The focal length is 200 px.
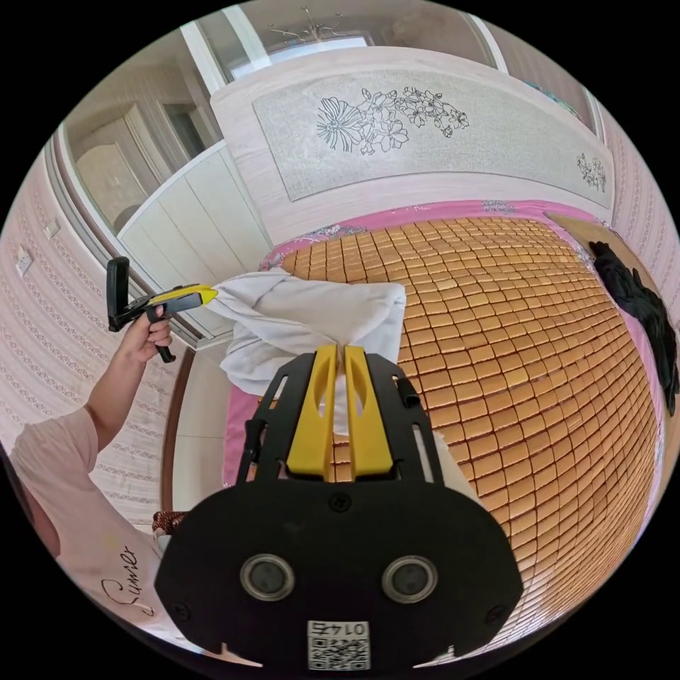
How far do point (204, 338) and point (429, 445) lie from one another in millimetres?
1486

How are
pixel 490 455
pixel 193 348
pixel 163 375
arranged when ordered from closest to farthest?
pixel 490 455, pixel 163 375, pixel 193 348

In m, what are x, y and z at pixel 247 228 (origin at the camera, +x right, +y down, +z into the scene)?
(-0.359, -0.452, 0.639)

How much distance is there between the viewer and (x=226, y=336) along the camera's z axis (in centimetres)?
112.8

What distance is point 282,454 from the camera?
0.197 ft

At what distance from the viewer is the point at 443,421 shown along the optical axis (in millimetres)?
205

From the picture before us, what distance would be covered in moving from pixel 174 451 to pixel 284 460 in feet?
4.596

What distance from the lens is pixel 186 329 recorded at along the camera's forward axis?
109.4 centimetres

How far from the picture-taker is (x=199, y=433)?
0.886m

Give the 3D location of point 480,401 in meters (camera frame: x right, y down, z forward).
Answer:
(0.170, 0.068, 0.203)

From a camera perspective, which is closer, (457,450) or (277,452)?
(277,452)

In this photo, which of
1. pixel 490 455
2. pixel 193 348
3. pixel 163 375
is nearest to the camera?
pixel 490 455

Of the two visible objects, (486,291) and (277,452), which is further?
(486,291)

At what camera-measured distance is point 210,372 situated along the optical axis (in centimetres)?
109.7

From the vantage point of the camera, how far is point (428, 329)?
0.889 feet

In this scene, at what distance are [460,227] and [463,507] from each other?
53.8 centimetres

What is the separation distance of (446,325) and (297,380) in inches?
10.08

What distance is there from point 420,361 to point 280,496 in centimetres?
23.9

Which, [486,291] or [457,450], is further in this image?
[486,291]

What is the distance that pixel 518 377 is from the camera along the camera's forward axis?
7.82 inches

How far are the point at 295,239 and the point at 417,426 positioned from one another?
59.0 cm

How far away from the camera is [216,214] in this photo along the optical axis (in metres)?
0.571

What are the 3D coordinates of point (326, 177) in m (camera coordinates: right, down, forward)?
(-0.037, -0.440, 0.410)
